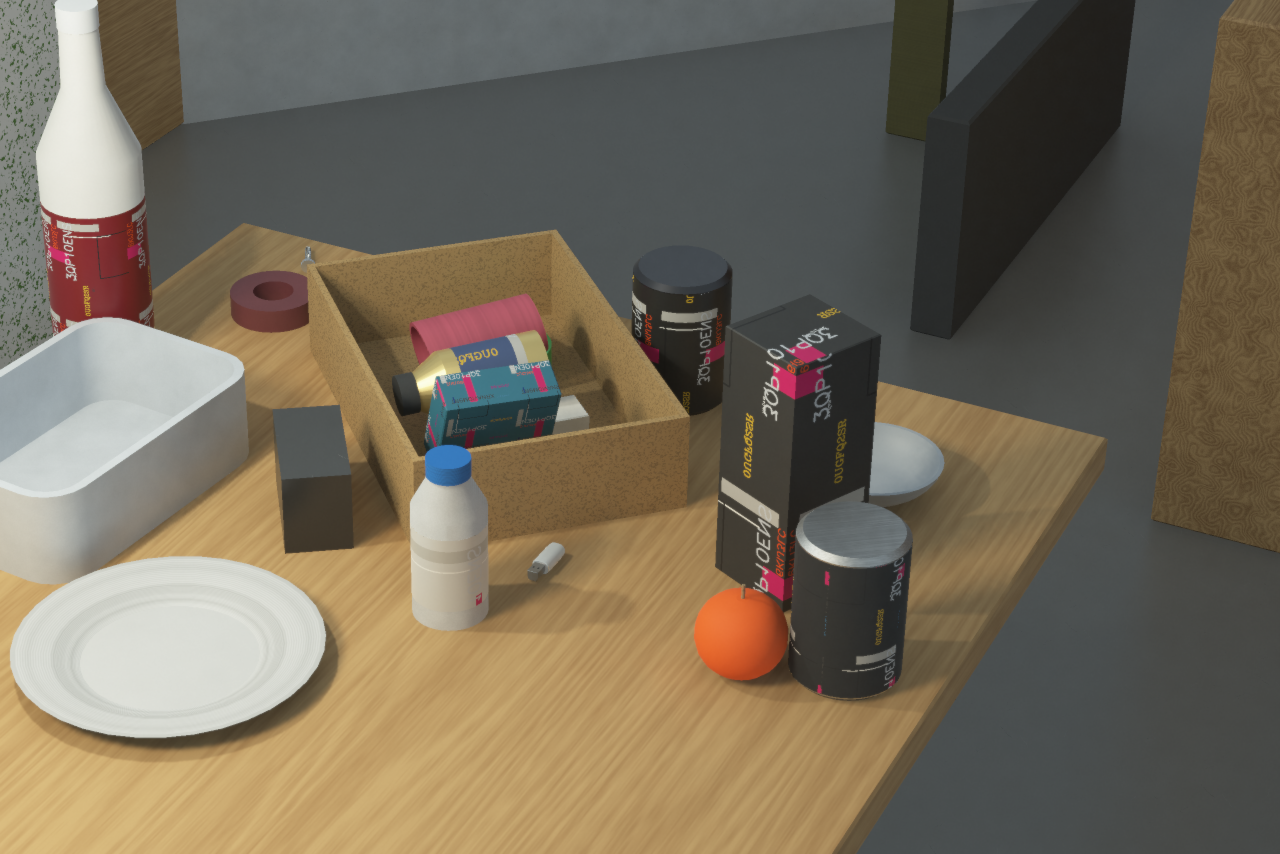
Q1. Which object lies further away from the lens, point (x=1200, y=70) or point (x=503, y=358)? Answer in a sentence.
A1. Between point (x=503, y=358) and point (x=1200, y=70), the one that lies farther from the camera is point (x=1200, y=70).

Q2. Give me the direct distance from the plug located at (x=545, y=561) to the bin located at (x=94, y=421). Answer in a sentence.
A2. The Euclidean distance from the plug located at (x=545, y=561) to the bin located at (x=94, y=421) measures 39 cm.

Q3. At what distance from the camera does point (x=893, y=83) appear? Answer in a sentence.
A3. From the look of it, point (x=893, y=83) is 473 cm from the camera.

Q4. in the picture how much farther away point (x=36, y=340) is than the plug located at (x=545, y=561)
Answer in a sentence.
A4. The difference in camera distance, point (x=36, y=340) minus the plug located at (x=545, y=561), is 52 cm.

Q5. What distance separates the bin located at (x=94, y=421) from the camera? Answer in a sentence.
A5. The z-distance from the camera to the bin located at (x=94, y=421) is 209 cm.

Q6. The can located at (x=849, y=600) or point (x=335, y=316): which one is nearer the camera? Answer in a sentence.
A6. Between the can located at (x=849, y=600) and point (x=335, y=316), the one that comes first in depth is the can located at (x=849, y=600).

